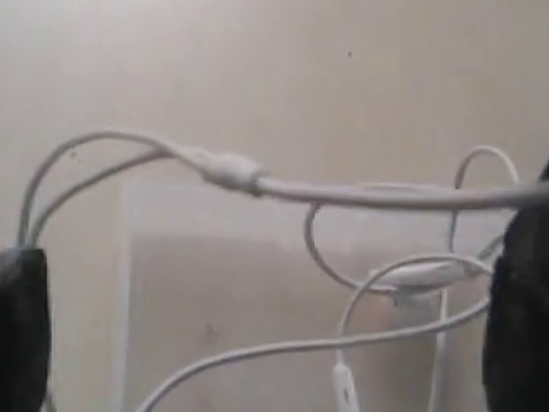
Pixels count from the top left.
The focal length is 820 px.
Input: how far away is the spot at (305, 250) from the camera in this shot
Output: 23.1 cm
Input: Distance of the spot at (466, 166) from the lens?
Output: 25.9 cm
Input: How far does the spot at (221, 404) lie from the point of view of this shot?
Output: 20.4 cm
